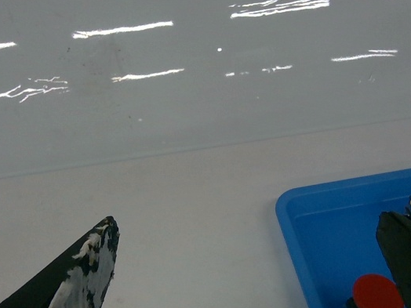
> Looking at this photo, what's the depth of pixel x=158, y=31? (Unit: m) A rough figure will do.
0.49 metres, roughly.
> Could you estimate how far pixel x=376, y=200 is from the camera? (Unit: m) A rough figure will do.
Around 0.41 metres.
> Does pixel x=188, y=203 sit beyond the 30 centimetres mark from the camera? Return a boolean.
true
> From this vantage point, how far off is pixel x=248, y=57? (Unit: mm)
513 millimetres, roughly.
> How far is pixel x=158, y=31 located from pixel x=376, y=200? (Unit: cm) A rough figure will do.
They're about 40 centimetres apart.
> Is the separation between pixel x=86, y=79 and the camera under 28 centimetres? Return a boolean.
false
